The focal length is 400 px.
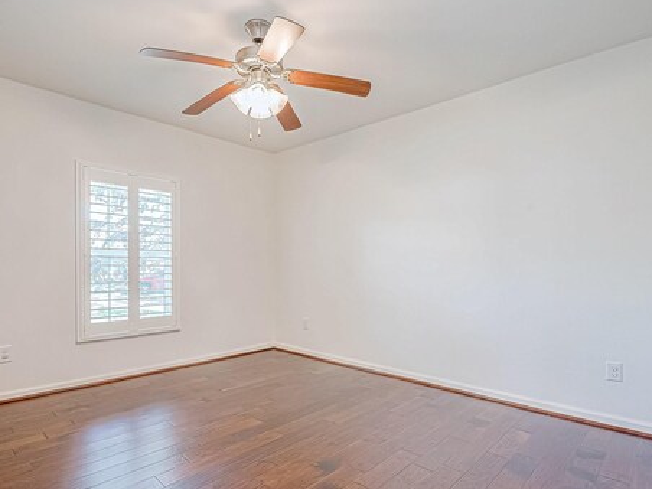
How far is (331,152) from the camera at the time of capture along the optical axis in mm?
4534

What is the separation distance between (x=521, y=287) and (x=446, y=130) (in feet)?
4.82

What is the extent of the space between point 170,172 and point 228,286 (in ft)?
4.68

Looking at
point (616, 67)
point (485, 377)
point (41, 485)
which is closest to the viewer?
point (41, 485)

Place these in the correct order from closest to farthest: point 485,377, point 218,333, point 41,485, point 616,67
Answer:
point 41,485
point 616,67
point 485,377
point 218,333

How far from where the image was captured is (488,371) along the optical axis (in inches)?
129

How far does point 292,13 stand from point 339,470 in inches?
98.9

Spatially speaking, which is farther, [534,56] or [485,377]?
[485,377]

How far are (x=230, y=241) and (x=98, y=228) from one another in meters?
1.45

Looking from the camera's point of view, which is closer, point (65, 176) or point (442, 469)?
point (442, 469)

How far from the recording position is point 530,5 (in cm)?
223

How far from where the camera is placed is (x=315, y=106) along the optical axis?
362 centimetres

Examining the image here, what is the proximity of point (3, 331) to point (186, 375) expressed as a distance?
152 centimetres

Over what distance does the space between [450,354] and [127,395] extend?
271cm

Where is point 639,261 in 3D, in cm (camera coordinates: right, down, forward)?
(198, 11, 262)

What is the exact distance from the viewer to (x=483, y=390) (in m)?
3.30

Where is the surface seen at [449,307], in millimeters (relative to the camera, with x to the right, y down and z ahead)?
(1057, 544, 3519)

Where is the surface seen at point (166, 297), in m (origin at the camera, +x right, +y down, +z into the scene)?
(-1.62, 0.54, 4.00)

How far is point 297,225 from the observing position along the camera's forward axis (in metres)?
4.89

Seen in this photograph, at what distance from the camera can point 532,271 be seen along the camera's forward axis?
307 cm

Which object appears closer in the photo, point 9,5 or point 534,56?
point 9,5

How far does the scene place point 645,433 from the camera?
102 inches

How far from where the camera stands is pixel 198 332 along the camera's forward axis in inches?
169
